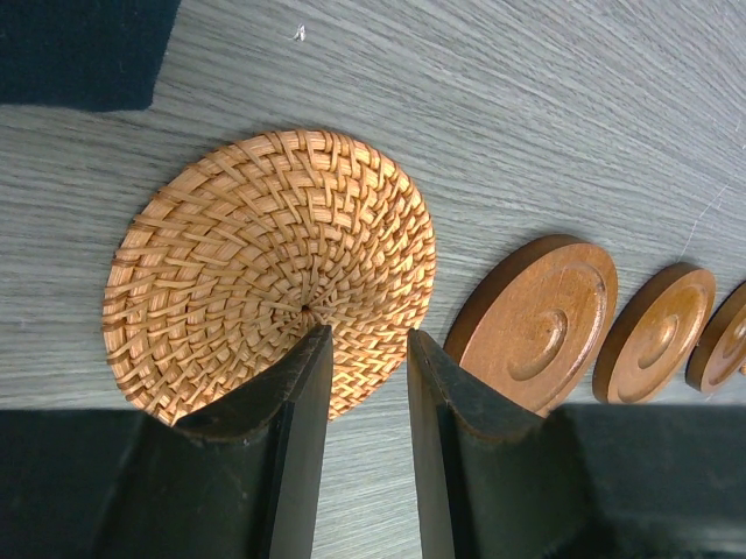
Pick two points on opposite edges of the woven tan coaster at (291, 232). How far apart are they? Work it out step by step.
True size ≈ 9.9 cm
Opposite edges: (109, 281), (434, 269)
Size in the image = √((434 - 109)² + (281 - 269)²) = 325 px
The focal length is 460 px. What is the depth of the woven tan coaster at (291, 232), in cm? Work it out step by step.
Distance = focal length · true size / size in the image = 460 · 9.9 / 325 = 14.0 cm
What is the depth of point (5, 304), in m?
0.104
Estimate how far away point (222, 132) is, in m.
0.113
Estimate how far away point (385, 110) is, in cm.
13.4
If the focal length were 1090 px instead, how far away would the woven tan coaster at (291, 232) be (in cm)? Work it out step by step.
Distance = focal length · true size / size in the image = 1090 · 9.9 / 325 = 33.2 cm
